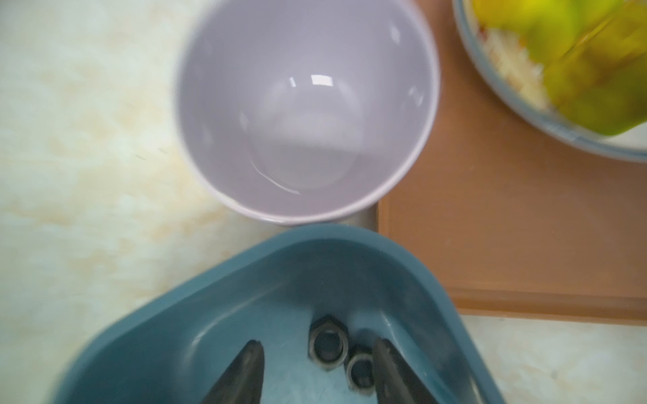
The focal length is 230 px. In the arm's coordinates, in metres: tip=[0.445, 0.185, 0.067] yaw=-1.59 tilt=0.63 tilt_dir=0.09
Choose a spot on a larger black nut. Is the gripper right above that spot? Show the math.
Larger black nut: at (329, 333)
Where the gripper would land: (326, 316)
Offset right in the image ≈ 0.002 m
Offset up in the image ≈ -0.009 m
Image right, in the arm's axes = (cos(yaw), sin(yaw)) = (cos(-1.59), sin(-1.59)) = (-0.019, -1.000)
Image up, in the arm's axes = (-sin(yaw), cos(yaw)) = (1.000, -0.019)
Move = offset right × image right + offset up × image up = 0.002 × (-0.019, -1.000) + (-0.009) × (1.000, -0.019) = (-0.009, -0.002) m
Target = tip + move = (0.445, 0.185) + (-0.009, -0.002) = (0.436, 0.183) m
Length of the move = √((-0.009)² + (-0.002)²) = 0.009 m
Lined up (within 0.02 m)? 0.009 < 0.02, so yes
